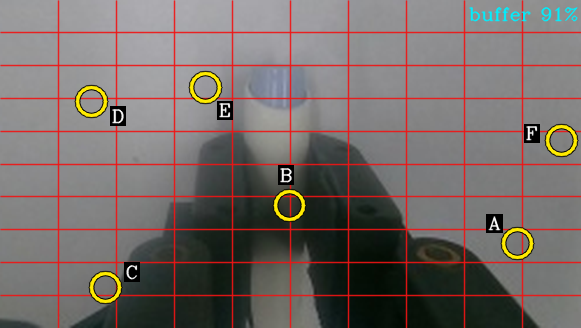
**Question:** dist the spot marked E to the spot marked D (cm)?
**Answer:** 2.5 centimeters.

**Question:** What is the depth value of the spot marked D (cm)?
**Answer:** 10.4 centimeters.

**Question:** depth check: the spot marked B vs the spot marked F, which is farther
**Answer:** The spot marked F.

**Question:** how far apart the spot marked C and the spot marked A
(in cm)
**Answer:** 9.8 centimeters.

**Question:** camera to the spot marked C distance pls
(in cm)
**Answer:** 11.5 centimeters.

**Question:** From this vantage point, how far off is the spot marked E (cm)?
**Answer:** 10.7 centimeters.

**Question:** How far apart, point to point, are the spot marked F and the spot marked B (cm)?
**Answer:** 6.9 centimeters.

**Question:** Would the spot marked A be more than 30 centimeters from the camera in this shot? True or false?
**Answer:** False.

